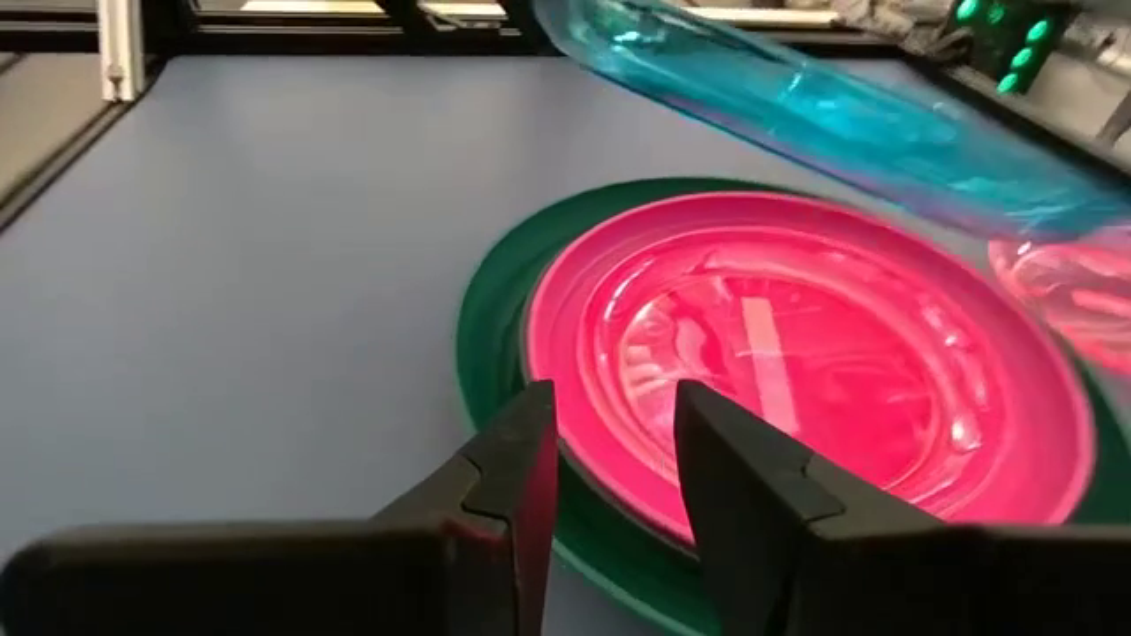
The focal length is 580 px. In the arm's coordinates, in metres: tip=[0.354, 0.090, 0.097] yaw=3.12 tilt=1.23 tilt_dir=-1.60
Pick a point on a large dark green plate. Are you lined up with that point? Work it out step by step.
Large dark green plate: pixel (645, 575)
Spot straight below the gripper: (605, 586)
Offset right in the image ≈ 0.012 m
Offset up in the image ≈ 0.005 m
Image right, in the arm's axes = (cos(yaw), sin(yaw)) = (cos(3.12), sin(3.12)) = (-1.000, 0.022)
Image up, in the arm's axes = (-sin(yaw), cos(yaw)) = (-0.022, -1.000)
Move = offset right * image right + offset up * image up = 0.012 * (-1.000, 0.022) + 0.005 * (-0.022, -1.000) = (-0.012, -0.005) m
Goal = tip + move = (0.354, 0.090) + (-0.012, -0.005) = (0.342, 0.085) m
Distance to move = sqrt((-0.012)^2 + (-0.005)^2) = 0.013 m
Lined up (within 0.02 m)? 0.013 < 0.02, so yes
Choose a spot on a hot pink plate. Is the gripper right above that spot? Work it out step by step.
Hot pink plate: pixel (751, 292)
Spot straight below the gripper: (605, 586)
Offset right in the image ≈ 0.073 m
Offset up in the image ≈ 0.136 m
Image right, in the arm's axes = (cos(yaw), sin(yaw)) = (cos(3.12), sin(3.12)) = (-1.000, 0.022)
Image up, in the arm's axes = (-sin(yaw), cos(yaw)) = (-0.022, -1.000)
Move = offset right * image right + offset up * image up = 0.073 * (-1.000, 0.022) + 0.136 * (-0.022, -1.000) = (-0.076, -0.134) m
Goal = tip + move = (0.354, 0.090) + (-0.076, -0.134) = (0.278, -0.044) m
Distance to move = sqrt((-0.076)^2 + (-0.134)^2) = 0.154 m
Lined up (within 0.02 m)? 0.154 >= 0.02, so no
